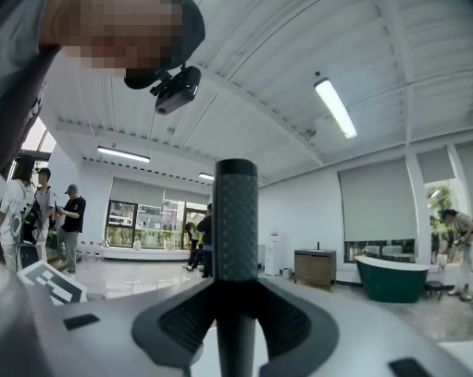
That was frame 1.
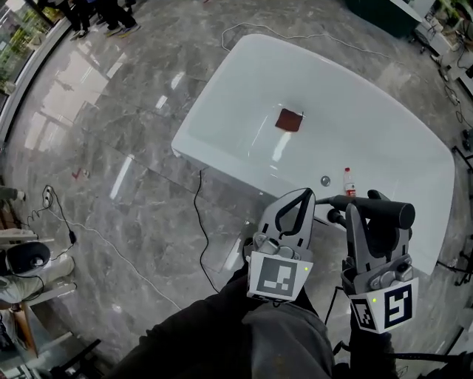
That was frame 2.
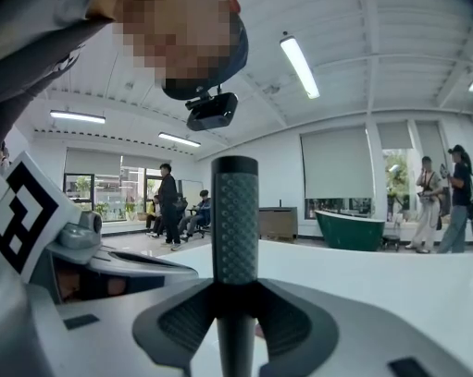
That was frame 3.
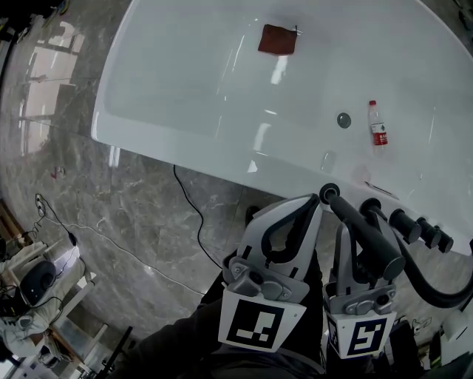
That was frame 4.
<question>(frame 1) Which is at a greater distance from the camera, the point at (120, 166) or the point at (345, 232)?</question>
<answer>The point at (120, 166).</answer>
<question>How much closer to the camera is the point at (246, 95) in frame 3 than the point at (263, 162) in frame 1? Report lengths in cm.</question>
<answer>103 centimetres.</answer>
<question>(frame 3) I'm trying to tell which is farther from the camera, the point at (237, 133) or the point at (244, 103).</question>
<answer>The point at (237, 133).</answer>
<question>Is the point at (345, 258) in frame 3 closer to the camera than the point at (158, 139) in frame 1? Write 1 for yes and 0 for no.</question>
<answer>1</answer>
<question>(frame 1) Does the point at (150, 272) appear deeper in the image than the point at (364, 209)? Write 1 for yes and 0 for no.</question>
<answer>1</answer>
